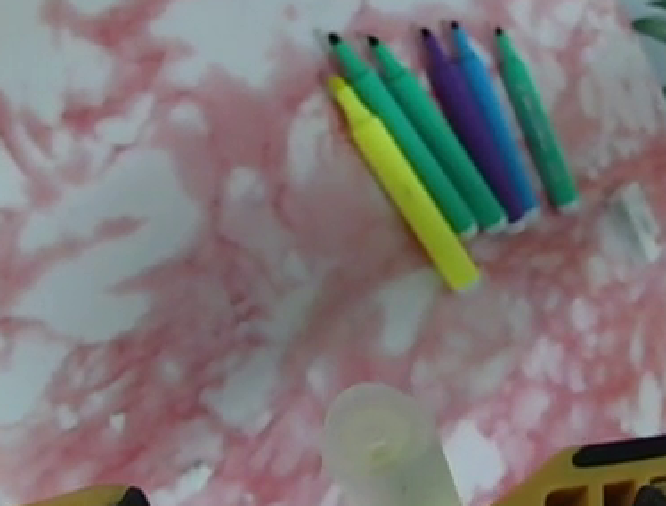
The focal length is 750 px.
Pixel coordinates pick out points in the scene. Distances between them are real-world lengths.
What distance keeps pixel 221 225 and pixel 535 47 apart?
0.948 ft

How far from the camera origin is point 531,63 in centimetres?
48.0

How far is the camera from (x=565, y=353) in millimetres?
428

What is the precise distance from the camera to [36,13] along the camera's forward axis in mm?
264

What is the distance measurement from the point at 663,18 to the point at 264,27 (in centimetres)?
47.9

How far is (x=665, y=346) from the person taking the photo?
510 mm

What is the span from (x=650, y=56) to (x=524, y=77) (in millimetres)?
306

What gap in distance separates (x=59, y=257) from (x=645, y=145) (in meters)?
0.473

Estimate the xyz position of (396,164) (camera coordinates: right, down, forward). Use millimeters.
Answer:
(30, -41, 355)

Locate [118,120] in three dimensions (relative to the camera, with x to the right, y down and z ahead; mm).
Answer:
(-83, -49, 280)

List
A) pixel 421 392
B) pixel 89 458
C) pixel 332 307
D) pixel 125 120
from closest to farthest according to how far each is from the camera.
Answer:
1. pixel 89 458
2. pixel 125 120
3. pixel 332 307
4. pixel 421 392

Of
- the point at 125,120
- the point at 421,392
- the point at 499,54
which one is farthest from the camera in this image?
the point at 499,54

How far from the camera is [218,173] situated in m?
0.305

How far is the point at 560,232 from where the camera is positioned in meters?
0.452

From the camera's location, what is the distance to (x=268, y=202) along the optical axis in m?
0.318

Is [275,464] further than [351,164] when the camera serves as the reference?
No

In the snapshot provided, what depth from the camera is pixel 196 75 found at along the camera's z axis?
0.308 m

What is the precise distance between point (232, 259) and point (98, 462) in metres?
0.099

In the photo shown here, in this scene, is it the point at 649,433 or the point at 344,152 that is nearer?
the point at 344,152

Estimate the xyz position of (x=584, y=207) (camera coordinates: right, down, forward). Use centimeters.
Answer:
(16.5, -2.8, 47.9)

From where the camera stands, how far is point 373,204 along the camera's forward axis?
14.07 inches

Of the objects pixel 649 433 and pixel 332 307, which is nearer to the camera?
pixel 332 307

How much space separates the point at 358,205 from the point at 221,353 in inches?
4.08
